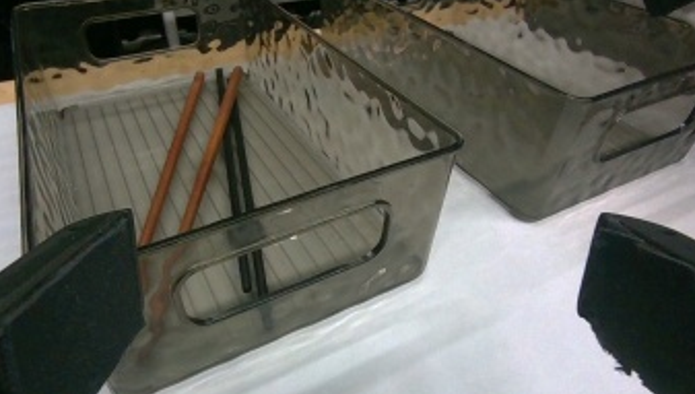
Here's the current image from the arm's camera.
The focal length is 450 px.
(1) In this picture, how far from the camera is pixel (207, 143)?
Solution: ~0.299 m.
(2) Tell me the distance between pixel (234, 227) and pixel (79, 380).
Solution: ~0.079 m.
(3) Determine the distance from pixel (207, 143) to pixel (36, 333).
Solution: ~0.258 m.
(4) I want to know how far pixel (599, 281) is from the camera.
Solution: ~0.082 m.
(5) Depth to pixel (679, 390), please.
Solution: ~0.068 m.
(6) How far is pixel (79, 380) from me, looking through this camera?
Solution: ~0.061 m.
(7) which of pixel (518, 79) and pixel (234, 227) does the camera see from farther away
Solution: Pixel (518, 79).
